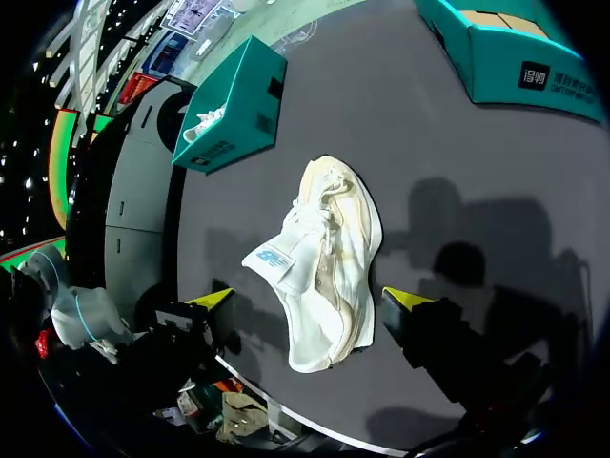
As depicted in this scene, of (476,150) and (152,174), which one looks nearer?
(476,150)

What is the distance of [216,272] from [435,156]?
0.581m

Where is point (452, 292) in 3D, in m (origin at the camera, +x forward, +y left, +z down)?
(0.196, -0.181, 0.092)

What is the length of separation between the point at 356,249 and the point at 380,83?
28.9cm

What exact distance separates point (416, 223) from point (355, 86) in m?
0.273

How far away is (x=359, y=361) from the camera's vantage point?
254mm

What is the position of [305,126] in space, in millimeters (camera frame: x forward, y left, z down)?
(378, 8, -187)

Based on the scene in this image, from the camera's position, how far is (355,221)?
0.239m

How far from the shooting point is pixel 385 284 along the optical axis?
255 millimetres

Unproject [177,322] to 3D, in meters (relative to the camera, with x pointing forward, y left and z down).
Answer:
(0.061, 0.053, 0.041)

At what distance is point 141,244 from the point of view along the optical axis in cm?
171.4

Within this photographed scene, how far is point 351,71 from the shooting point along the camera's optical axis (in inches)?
12.73

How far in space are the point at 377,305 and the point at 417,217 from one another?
134 millimetres

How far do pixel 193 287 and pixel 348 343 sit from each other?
2.173 ft

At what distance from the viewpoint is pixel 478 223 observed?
0.610ft

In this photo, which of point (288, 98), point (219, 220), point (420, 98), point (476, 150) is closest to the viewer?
point (476, 150)

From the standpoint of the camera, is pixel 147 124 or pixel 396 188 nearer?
pixel 396 188

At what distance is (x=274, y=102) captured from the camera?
41.8 centimetres

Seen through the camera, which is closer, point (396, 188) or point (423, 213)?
point (423, 213)

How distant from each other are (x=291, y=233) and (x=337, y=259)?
57 millimetres

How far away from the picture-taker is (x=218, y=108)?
0.652 meters

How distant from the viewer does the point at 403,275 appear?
24.1 centimetres

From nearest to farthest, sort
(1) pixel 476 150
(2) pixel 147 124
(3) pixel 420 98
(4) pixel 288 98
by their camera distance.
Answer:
(1) pixel 476 150, (3) pixel 420 98, (4) pixel 288 98, (2) pixel 147 124
